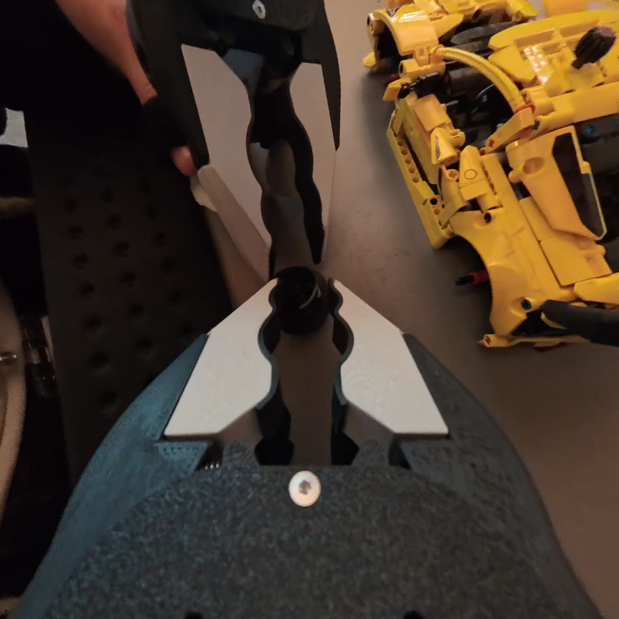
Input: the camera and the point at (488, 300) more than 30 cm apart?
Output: nope
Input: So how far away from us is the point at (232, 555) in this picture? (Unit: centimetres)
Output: 4.2 cm
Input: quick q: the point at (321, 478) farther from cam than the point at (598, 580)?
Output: nope
